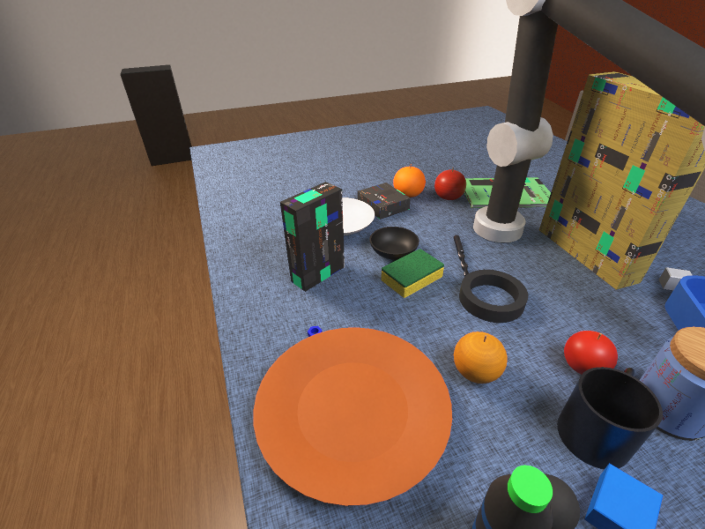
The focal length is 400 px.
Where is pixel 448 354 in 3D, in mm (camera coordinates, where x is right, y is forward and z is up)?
(138, 574, -130)

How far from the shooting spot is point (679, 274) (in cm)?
66.4

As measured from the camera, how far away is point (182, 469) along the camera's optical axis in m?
1.341

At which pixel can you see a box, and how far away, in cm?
(384,200), 87.6 cm

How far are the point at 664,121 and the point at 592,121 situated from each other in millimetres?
117

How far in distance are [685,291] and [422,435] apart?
46.5cm

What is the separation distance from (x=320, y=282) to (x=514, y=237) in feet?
1.284

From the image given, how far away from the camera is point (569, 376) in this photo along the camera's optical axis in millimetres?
543

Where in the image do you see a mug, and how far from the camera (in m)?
(617,406), 0.476 m

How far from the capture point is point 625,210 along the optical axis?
24.93 inches

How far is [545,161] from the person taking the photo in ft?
3.609

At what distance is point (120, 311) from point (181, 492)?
101.2cm

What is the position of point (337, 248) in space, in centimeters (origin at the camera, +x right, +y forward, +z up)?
(-2.7, 69.7, 2.8)

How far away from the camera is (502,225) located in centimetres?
78.1

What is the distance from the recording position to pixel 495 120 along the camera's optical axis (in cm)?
137.8

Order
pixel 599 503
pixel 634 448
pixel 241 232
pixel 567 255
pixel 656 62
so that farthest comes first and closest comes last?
1. pixel 241 232
2. pixel 567 255
3. pixel 656 62
4. pixel 634 448
5. pixel 599 503

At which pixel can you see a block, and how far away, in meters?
(671,278), 0.663 meters

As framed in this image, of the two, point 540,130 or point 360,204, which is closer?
point 540,130

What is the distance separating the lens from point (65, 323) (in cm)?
188.9

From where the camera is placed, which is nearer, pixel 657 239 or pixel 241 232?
pixel 657 239
